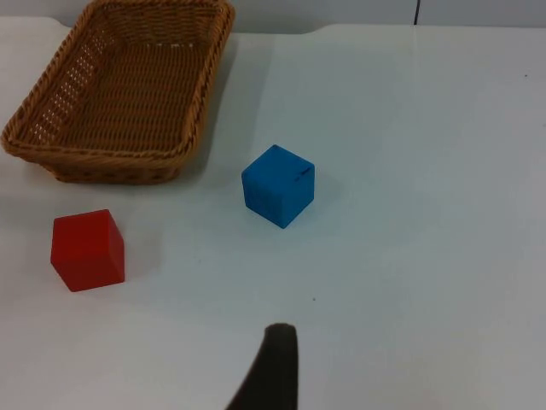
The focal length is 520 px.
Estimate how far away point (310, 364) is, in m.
0.409
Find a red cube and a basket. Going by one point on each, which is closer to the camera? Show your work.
Red cube: pixel (88, 249), depth ≈ 43.0 cm
Basket: pixel (120, 85), depth ≈ 64.2 cm
Comparison: 43.0 < 64.2
Closer: red cube
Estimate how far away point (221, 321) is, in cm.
43.8
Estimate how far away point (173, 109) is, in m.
0.605
